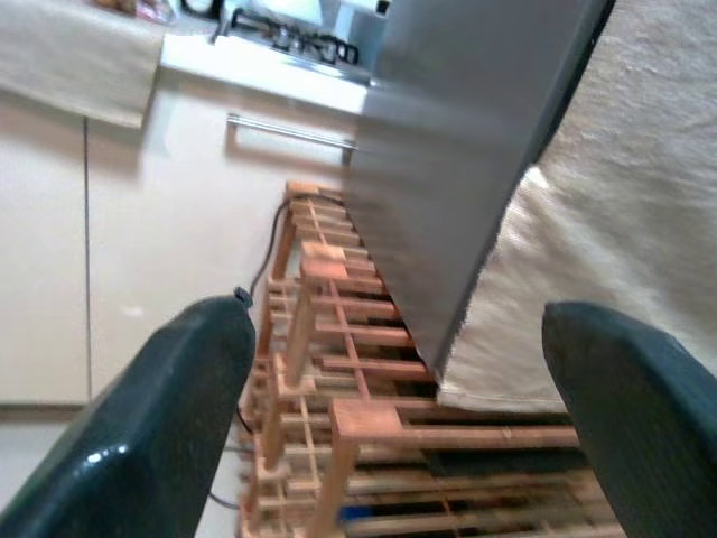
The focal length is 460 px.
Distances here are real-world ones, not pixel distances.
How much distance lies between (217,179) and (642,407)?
2.209 ft

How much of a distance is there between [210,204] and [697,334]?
24.20 inches

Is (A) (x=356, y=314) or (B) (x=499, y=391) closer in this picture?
(B) (x=499, y=391)

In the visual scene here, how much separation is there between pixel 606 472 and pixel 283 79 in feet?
2.066

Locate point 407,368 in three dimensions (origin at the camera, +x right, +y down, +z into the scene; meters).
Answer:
(0.038, 0.083, 0.381)

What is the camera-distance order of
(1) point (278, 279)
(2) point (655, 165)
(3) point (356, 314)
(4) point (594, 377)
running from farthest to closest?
(1) point (278, 279), (3) point (356, 314), (2) point (655, 165), (4) point (594, 377)

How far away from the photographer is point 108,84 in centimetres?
54.3

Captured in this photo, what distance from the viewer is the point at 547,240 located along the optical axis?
275 mm

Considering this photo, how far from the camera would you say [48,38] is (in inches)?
19.93

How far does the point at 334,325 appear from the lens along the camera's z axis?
1.461 ft

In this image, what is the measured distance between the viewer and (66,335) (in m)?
0.763

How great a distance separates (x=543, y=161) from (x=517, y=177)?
21 mm

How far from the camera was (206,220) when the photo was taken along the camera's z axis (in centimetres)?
70.5

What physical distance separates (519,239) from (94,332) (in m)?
0.749

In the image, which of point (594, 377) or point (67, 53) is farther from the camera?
point (67, 53)

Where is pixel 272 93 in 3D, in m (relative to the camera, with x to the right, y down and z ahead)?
(-0.123, -0.241, 0.627)

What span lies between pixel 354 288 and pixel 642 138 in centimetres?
31.5

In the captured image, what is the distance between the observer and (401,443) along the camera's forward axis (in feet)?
1.132

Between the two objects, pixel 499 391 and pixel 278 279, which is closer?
pixel 499 391

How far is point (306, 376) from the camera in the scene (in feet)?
1.891

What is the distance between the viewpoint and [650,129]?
242mm

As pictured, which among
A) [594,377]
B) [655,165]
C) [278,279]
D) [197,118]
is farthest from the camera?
[278,279]

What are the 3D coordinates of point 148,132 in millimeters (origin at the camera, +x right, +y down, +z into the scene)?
(-288, -183, 611)
